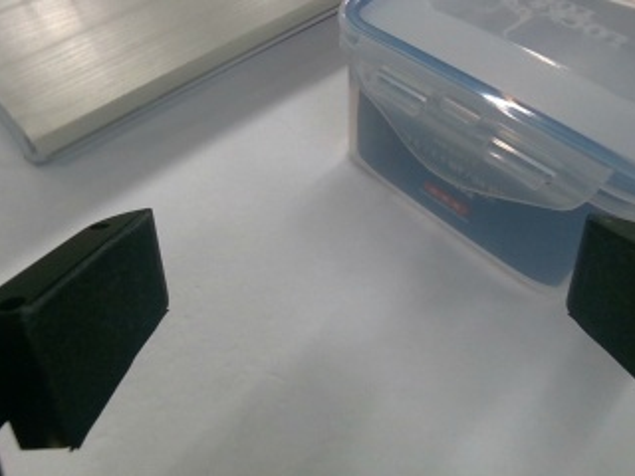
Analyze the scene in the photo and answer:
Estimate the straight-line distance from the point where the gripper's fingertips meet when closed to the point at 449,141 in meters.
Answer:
0.049

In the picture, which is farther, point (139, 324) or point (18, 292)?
point (139, 324)

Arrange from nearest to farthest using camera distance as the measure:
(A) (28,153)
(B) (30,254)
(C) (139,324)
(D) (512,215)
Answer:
(C) (139,324) < (D) (512,215) < (B) (30,254) < (A) (28,153)

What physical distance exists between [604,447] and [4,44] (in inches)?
12.63

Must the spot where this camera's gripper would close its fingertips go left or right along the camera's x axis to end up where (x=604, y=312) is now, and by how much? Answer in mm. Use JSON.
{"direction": "right", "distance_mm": 41}

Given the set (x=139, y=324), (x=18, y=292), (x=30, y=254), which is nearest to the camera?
(x=18, y=292)

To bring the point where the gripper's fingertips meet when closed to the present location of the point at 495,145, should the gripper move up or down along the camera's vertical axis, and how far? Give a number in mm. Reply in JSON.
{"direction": "up", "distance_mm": 29}

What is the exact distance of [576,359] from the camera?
0.463 feet

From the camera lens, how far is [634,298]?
0.244 ft

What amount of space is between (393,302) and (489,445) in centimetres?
5.4

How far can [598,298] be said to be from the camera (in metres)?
0.082

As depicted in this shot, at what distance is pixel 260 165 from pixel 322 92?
0.059m

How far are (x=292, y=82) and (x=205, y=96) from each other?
4.6 cm

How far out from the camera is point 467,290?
0.158m

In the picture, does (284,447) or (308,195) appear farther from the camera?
(308,195)

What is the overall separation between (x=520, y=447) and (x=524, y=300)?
5.1 cm

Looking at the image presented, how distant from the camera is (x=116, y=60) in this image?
22.1 cm

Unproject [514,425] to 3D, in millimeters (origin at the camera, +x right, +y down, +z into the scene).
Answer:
(61, 58, 130)

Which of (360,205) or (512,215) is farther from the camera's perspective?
(360,205)

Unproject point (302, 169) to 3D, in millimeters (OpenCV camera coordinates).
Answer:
(-6, -31, 194)

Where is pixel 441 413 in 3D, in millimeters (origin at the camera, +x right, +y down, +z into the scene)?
(39, 55, 133)

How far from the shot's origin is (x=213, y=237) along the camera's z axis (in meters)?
0.174

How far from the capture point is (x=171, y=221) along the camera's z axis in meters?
0.180

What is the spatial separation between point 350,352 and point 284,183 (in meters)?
0.081

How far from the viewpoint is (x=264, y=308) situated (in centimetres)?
15.6

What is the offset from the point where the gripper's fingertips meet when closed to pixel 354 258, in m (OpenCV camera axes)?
(-0.001, 0.006, 0.056)

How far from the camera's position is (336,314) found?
0.154m
